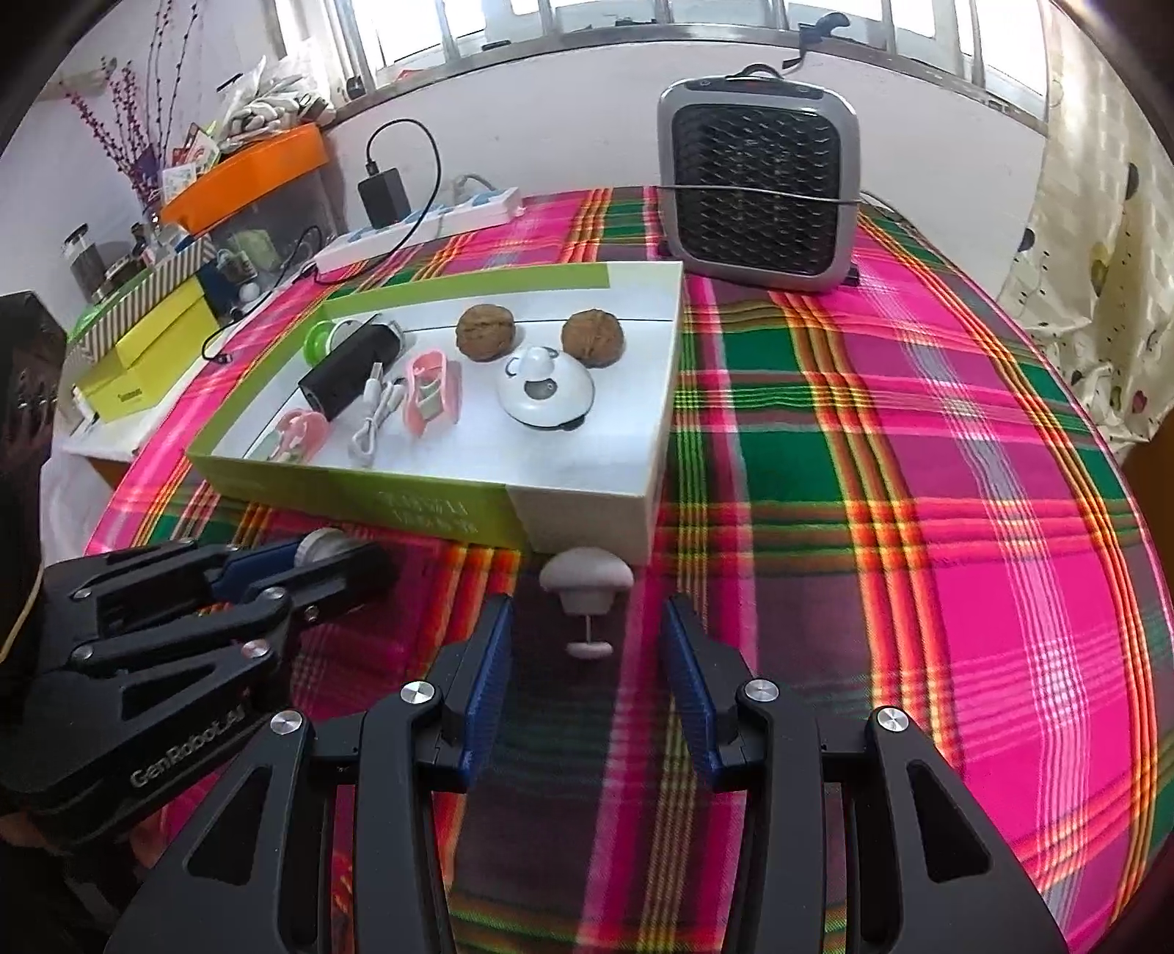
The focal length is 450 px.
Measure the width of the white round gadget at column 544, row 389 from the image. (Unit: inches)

Probably around 1.5 in.

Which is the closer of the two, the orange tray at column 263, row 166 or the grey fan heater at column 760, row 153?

That would be the grey fan heater.

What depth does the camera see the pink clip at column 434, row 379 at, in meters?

It's 0.200 m away.

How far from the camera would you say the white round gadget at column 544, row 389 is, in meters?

I'd estimate 0.173 m.

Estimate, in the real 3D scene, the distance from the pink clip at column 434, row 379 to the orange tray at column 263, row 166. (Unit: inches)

Around 20.4 in.

